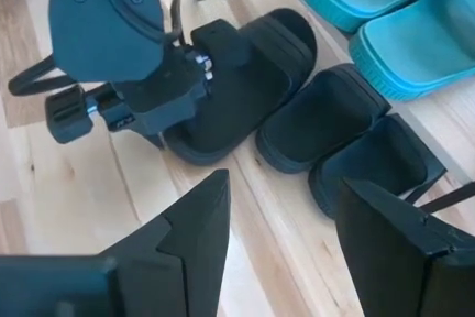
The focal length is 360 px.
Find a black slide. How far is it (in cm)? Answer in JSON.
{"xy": [333, 109], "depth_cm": 45.2}
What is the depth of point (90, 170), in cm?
35.9
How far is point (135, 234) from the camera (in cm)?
6.5
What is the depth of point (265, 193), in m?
0.40
